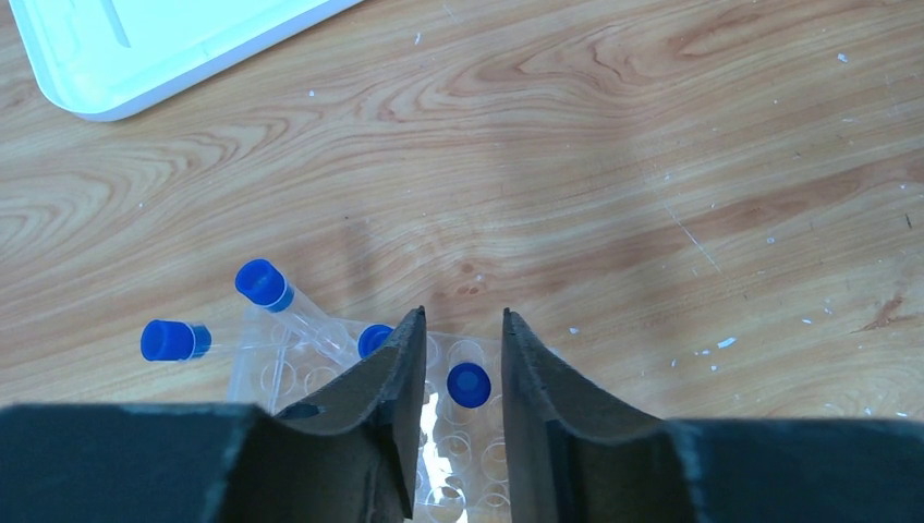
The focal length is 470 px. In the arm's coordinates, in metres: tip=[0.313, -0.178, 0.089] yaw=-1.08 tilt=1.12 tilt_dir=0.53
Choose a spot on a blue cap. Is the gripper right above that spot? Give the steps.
Blue cap: pixel (466, 381)
Going straight down, the gripper lands at: (478, 339)
Gap right in the image: about 0.001 m
Gap up in the image: about -0.019 m
Image right, in the arm's axes = (cos(yaw), sin(yaw)) = (cos(-1.08), sin(-1.08)) = (0.471, -0.882)
Image up, in the arm's axes = (-sin(yaw), cos(yaw)) = (0.882, 0.471)
Move = gap right * image right + gap up * image up = 0.001 * (0.471, -0.882) + (-0.019) * (0.882, 0.471) = (-0.016, -0.010) m
Goal = tip + move = (0.313, -0.178) + (-0.016, -0.010) = (0.297, -0.188) m
Distance to move = sqrt((-0.016)^2 + (-0.010)^2) = 0.019 m
Lined up (within 0.02 m)? 0.019 < 0.02, so yes
